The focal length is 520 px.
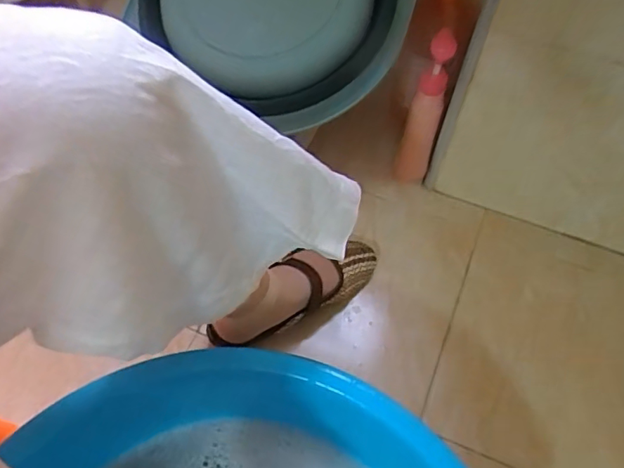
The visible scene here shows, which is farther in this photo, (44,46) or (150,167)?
(150,167)

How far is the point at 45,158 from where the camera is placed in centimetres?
23.4

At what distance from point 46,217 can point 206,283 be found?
0.19 meters

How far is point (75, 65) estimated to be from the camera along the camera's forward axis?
0.767 ft

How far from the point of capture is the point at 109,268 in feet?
0.94

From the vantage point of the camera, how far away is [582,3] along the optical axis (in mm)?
486

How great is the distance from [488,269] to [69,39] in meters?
0.63

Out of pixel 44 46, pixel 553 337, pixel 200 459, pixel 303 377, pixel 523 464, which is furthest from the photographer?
pixel 553 337

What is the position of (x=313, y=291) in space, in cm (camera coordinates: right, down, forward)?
(0.1, 7.1, 64.5)

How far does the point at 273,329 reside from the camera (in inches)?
25.35

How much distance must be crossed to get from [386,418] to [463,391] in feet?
0.69

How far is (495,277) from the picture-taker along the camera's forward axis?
726 millimetres

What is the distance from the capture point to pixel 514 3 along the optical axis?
0.54m

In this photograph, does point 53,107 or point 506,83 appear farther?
point 506,83

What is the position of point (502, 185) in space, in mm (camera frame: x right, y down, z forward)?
(274, -70, 750)

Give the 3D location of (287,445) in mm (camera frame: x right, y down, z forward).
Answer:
(-25, 218, 537)

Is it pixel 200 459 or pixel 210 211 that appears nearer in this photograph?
pixel 210 211

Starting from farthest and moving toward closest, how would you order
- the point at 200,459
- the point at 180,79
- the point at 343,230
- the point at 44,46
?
the point at 200,459, the point at 343,230, the point at 180,79, the point at 44,46

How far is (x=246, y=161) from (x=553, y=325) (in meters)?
0.56

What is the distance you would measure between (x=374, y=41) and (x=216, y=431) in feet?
1.65

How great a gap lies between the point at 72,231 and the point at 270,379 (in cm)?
27.3

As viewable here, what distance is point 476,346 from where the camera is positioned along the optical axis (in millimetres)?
680

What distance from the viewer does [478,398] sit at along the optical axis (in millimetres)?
638
